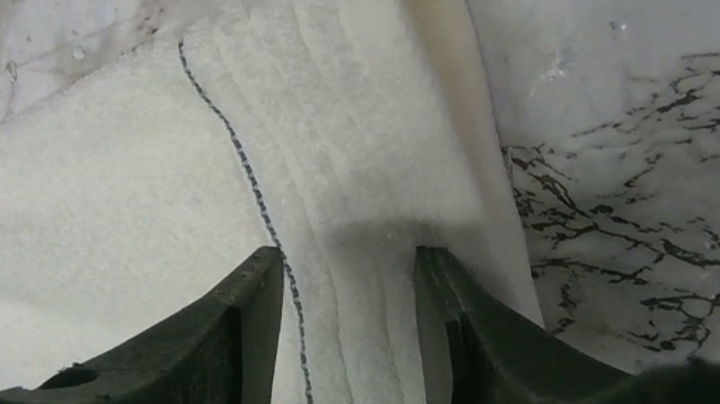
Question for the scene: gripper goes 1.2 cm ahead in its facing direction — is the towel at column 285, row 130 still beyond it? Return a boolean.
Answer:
true
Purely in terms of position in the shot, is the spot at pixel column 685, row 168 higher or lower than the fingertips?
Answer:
The spot at pixel column 685, row 168 is higher in the shot.
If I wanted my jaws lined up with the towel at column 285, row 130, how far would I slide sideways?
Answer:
About 1.7 cm to the left, I think.
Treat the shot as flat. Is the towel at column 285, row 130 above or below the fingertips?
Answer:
In the shot, the towel at column 285, row 130 is above the fingertips.
